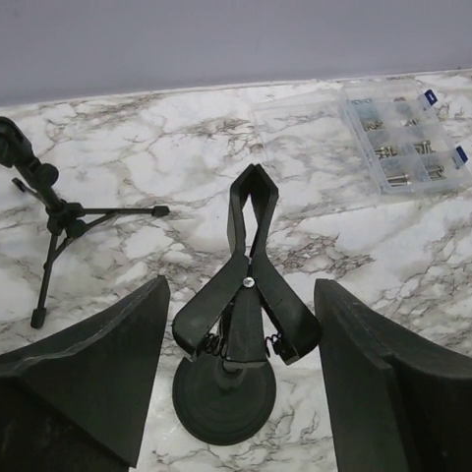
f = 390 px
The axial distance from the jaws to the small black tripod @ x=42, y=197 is 19 cm.
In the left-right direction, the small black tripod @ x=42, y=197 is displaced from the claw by 21 cm left.
